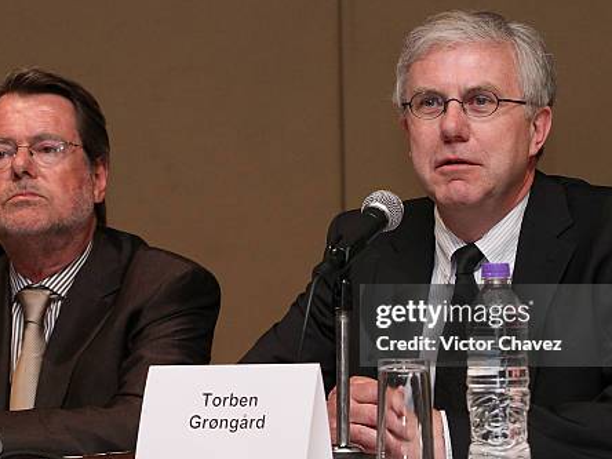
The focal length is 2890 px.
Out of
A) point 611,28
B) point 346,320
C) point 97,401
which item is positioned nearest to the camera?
point 346,320

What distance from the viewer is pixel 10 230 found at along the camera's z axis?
263 inches

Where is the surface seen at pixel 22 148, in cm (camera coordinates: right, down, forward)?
(-66, -19, 673)

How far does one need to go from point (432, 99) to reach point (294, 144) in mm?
3408

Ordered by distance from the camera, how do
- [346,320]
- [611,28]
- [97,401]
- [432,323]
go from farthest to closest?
1. [611,28]
2. [97,401]
3. [432,323]
4. [346,320]

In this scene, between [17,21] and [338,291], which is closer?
[338,291]

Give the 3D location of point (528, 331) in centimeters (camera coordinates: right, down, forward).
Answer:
(41, 19, 533)

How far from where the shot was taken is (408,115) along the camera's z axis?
5.75 m

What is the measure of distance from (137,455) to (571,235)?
63.6 inches

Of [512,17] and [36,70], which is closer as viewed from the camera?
[36,70]

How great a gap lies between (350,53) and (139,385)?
2.91 meters

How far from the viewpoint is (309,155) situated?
355 inches

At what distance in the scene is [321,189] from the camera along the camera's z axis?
29.5ft

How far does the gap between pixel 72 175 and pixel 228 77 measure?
7.95 ft

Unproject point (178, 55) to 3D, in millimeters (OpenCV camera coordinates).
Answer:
(-410, -559, 9295)

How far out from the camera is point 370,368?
5.66m

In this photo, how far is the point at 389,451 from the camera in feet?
13.4

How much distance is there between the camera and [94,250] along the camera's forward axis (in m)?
6.89

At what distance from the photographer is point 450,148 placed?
5.64 meters

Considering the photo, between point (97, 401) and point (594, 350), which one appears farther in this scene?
point (97, 401)

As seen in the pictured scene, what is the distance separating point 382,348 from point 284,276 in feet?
12.0

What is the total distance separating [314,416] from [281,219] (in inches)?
203

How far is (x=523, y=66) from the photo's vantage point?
18.8 feet
